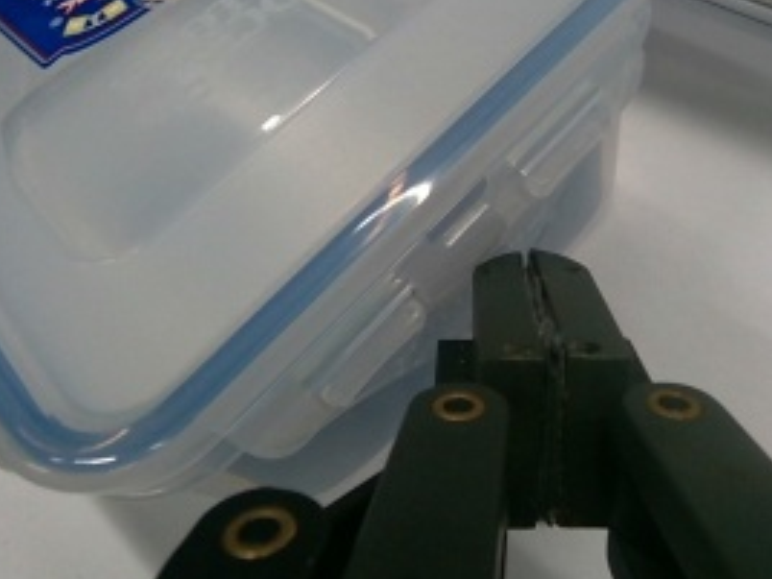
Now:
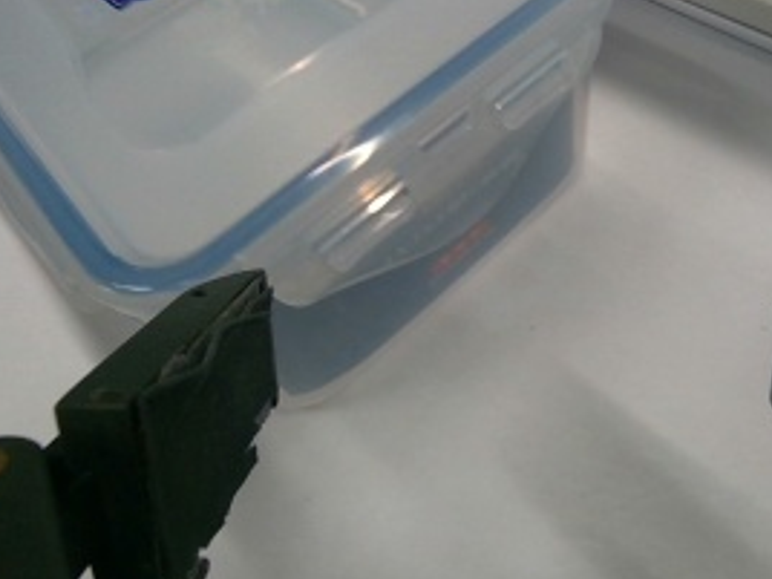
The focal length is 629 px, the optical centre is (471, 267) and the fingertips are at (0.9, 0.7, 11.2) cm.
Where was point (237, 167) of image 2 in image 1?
[212, 263]
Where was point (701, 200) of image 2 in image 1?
[752, 225]
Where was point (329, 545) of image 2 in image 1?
out of view
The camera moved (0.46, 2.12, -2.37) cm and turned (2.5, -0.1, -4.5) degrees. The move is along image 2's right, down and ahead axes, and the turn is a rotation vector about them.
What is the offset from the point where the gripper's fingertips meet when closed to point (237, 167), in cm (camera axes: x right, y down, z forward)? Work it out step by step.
In image 1: (212, 263)
Lens distortion: small
Without the rotation = (212, 263) rotated by (-2.5, 0.1, 4.5) degrees = (213, 270)
Shift in y = 270 - 167 = 103 px
Pixels from centre = 270 - 267 = 3 px
Depth = (focal length × move down - pixels from centre × move ahead) / shift = (629 × 2.12 - 3 × (-2.37)) / 103 = (1333.48 - (-7.11)) / 103 = 1340.59 / 103 = 13.0 cm
Right of the camera = (x - centre x) × depth / focal length = (237 - 471) × 13.0 / 629 = -4.8 cm
Down from the camera = (y - centre y) × depth / focal length = (167 - 267) × 13.0 / 629 = -2.1 cm
From the fingertips = (right, down, depth) - fingertips = (-4.8, -2.1, 13.0) - (0.9, 0.7, 11.2) = (-5.7, -2.8, 1.8) cm
Is that point where the fingertips would close? no
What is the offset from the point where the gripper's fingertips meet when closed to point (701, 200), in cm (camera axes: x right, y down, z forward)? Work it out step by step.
In image 1: (752, 225)
Lens distortion: small
Without the rotation = (752, 225) rotated by (-2.5, 0.1, 4.5) degrees = (754, 275)
Shift in y = 275 - 200 = 75 px
Pixels from centre = 275 - 267 = 8 px
Depth = (focal length × move down - pixels from centre × move ahead) / shift = (629 × 2.12 - 8 × (-2.37)) / 75 = (1333.48 - (-18.96)) / 75 = 1352.44 / 75 = 18.0 cm
Right of the camera = (x - centre x) × depth / focal length = (701 - 471) × 18.0 / 629 = 6.6 cm
Down from the camera = (y - centre y) × depth / focal length = (200 - 267) × 18.0 / 629 = -1.9 cm
From the fingertips = (right, down, depth) - fingertips = (6.6, -1.9, 18.0) - (0.9, 0.7, 11.2) = (5.7, -2.6, 6.8) cm
Is that point where the fingertips would close? no
